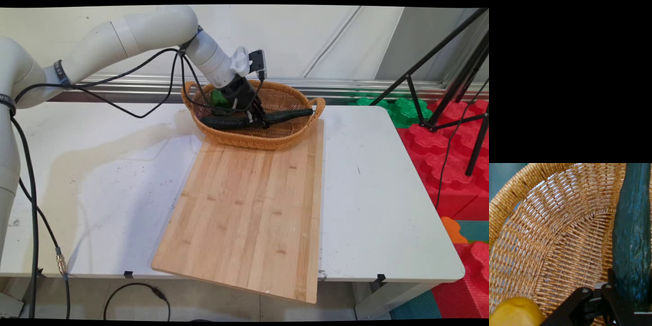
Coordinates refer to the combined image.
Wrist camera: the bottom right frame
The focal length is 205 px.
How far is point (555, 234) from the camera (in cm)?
24.8
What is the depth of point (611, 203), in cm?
25.0
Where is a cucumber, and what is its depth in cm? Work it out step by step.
Location: (632, 241)
Edges: (612, 237), (650, 237)
Size in pixels = 650 - 612 = 38 px
Real size ≈ 2.9 cm
Depth = focal length · real size / size in pixels = 205 · 2.9 / 38 = 15.6 cm
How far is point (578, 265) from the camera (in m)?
0.237
